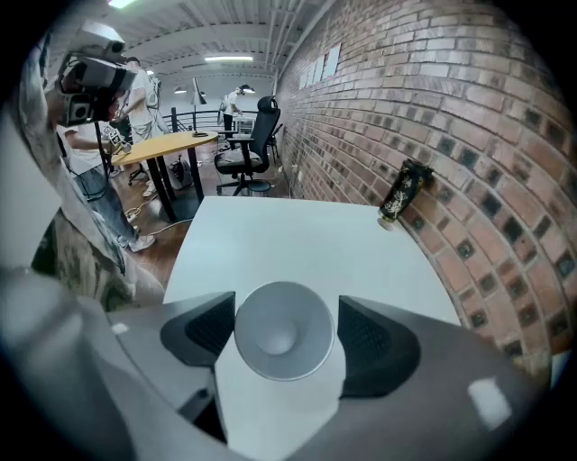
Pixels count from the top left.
> What distance is point (288, 151) from the camera at?
A) 69cm
B) 200cm
C) 117cm
D) 41cm
B) 200cm
> What distance is point (320, 131) from the camera at?
A) 198cm
B) 413cm
C) 95cm
D) 46cm
C) 95cm
> What distance is point (262, 183) from the camera at?
A) 145cm
B) 81cm
C) 45cm
D) 25cm
A) 145cm
> What distance is point (376, 248) from the camera at?
A) 56cm
B) 29cm
B) 29cm
